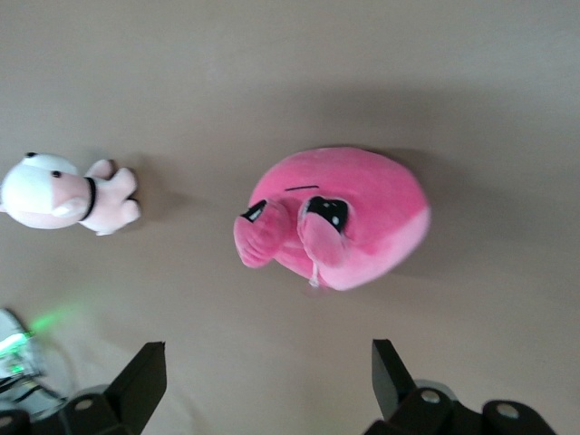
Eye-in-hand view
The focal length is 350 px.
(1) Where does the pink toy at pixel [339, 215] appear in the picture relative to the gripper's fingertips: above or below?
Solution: above
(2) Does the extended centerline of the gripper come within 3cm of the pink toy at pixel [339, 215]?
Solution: no
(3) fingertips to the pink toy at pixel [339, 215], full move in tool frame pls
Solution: right by 4.7cm, then up by 5.1cm, then forward by 10.5cm
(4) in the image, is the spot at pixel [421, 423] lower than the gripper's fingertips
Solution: yes
